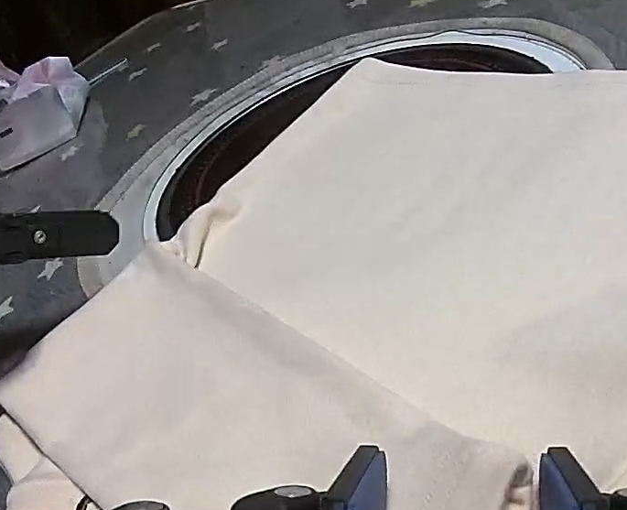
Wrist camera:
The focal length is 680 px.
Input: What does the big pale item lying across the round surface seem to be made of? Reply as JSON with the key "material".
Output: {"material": "fabric"}
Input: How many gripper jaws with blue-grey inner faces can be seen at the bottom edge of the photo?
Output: Two jaws
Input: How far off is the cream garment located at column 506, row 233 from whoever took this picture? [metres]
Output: Maybe 0.250 metres.
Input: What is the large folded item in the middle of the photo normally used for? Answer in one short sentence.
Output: It is normally worn on the body as clothing.
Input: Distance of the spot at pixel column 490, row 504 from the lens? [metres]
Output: It's about 0.152 metres away.
